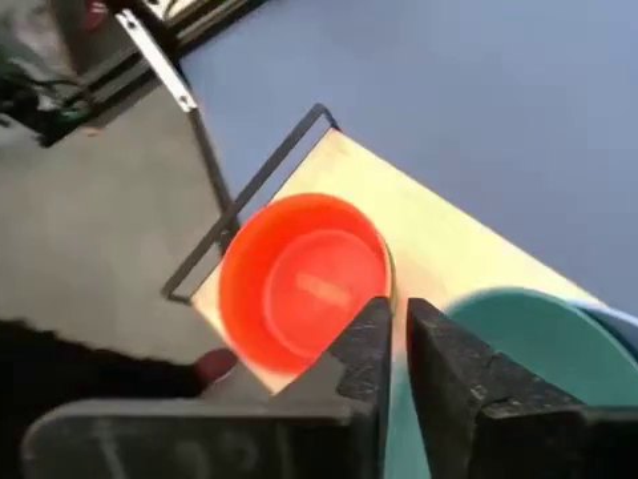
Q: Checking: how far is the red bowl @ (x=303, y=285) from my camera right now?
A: 314mm.
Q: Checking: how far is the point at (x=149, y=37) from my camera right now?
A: 695mm.
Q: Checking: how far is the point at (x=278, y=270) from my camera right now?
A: 321mm.
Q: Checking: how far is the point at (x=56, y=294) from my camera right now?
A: 1700mm.
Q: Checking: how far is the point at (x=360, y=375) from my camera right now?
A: 66mm.
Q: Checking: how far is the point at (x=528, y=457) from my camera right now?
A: 40mm.
